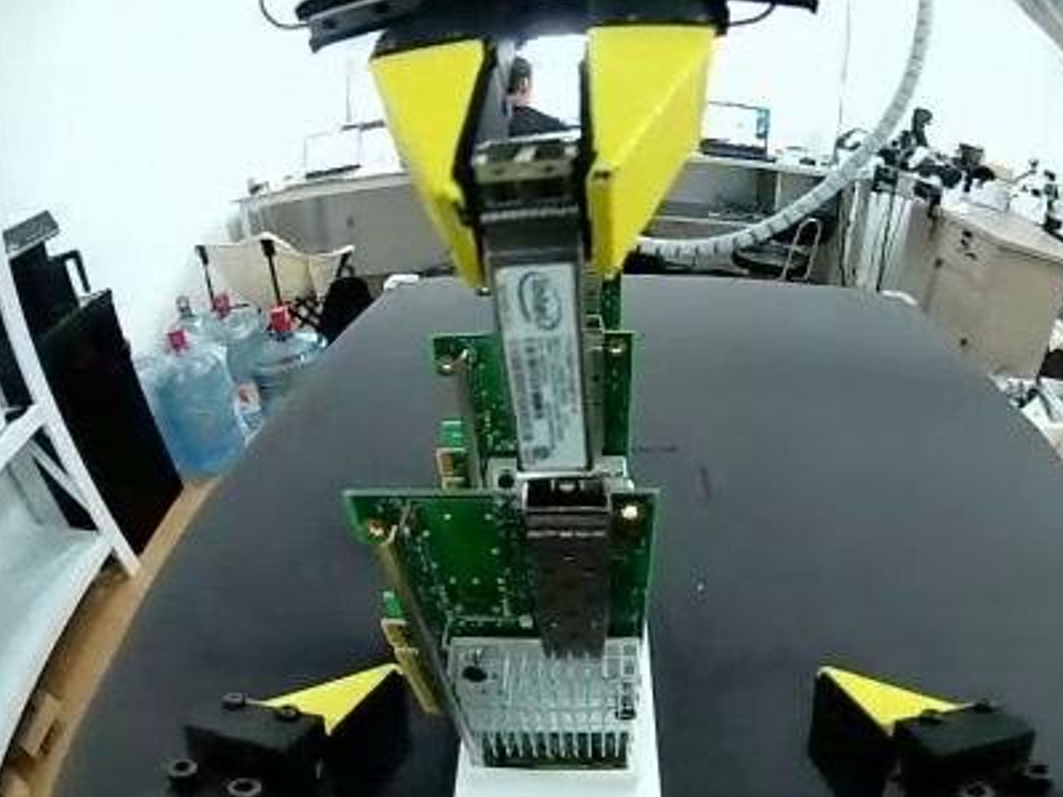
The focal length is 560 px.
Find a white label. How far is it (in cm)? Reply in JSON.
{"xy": [536, 297], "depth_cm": 8.9}
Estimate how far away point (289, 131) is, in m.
2.311
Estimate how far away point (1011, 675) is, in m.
0.225
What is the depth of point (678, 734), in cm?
21.6
